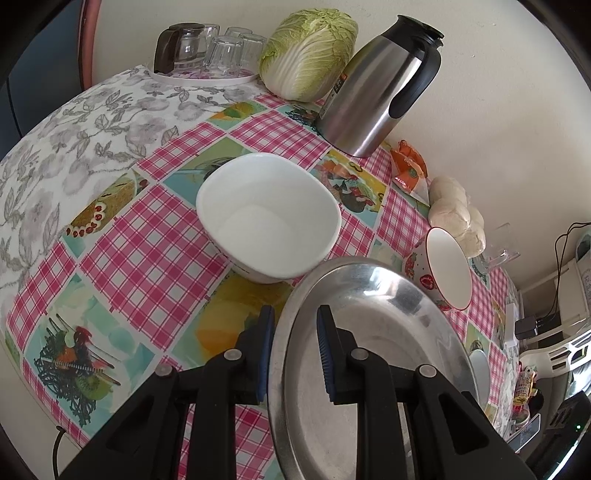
farther-by the point at (156, 178) vs the point at (309, 373) = 7.9 cm
the point at (148, 180) depth estimate = 20.4 cm
the point at (238, 174) z distance from camera = 18.5 cm
